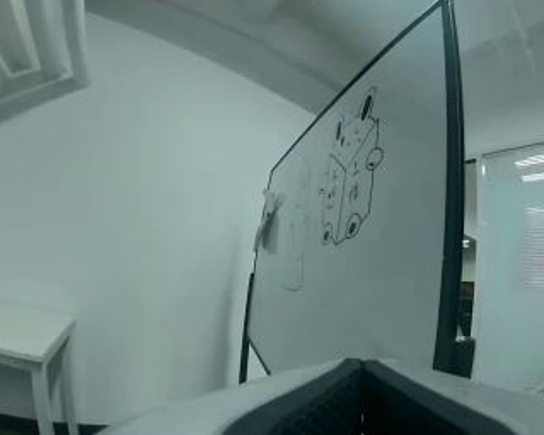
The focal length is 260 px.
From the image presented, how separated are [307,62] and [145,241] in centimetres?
210.1

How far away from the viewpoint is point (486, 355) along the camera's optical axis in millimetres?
1329

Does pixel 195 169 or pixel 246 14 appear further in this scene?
pixel 246 14

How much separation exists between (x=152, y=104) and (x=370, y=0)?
1997 mm

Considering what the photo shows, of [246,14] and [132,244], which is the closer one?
[132,244]

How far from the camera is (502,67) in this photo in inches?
67.19

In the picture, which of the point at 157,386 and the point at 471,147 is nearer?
the point at 157,386

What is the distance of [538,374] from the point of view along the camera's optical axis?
0.955m

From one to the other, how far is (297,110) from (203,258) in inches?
55.08

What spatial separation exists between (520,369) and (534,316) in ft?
1.380

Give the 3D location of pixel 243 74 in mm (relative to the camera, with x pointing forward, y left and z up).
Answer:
(2044, 282, 1152)

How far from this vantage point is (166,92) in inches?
66.72

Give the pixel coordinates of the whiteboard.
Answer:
(360, 229)

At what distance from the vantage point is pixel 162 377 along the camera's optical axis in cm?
150.7

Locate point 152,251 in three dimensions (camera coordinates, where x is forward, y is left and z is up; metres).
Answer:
(1.588, 0.725, -0.194)

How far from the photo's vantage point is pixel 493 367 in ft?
4.122

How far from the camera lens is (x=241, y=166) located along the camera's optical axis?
1.878 metres

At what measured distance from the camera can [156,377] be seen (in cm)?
149.1
